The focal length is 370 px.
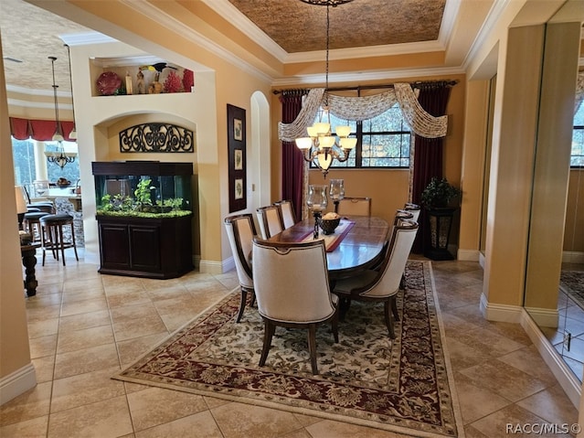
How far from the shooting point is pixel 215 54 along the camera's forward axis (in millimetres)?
4677

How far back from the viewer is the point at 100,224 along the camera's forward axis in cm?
502

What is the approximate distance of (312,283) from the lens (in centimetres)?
248

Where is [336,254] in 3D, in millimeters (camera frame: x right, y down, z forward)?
(371, 296, 3087)

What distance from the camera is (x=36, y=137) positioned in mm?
8789

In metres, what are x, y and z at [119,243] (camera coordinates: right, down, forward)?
(-2.32, 0.33, 5.01)

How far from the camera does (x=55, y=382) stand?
2.55m

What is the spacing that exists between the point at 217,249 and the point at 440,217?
340 centimetres

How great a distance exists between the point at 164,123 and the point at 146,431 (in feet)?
14.1

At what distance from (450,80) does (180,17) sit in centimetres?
414

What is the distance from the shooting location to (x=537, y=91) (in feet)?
10.6

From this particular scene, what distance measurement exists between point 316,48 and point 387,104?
1.41m

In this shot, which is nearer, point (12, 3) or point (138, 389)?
point (138, 389)

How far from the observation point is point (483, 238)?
219 inches

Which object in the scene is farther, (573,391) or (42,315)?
(42,315)

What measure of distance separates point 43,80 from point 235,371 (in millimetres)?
8042

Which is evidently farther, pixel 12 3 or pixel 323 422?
pixel 12 3

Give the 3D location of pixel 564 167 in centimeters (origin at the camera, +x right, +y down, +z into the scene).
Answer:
(230, -43, 315)

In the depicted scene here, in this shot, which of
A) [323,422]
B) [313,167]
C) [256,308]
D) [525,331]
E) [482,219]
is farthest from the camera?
[313,167]

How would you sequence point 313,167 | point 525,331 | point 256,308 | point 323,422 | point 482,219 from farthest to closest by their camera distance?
1. point 313,167
2. point 482,219
3. point 256,308
4. point 525,331
5. point 323,422

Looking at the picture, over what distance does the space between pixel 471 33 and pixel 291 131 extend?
3.08 m

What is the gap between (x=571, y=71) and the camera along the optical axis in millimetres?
3040

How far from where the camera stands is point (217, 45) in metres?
4.52
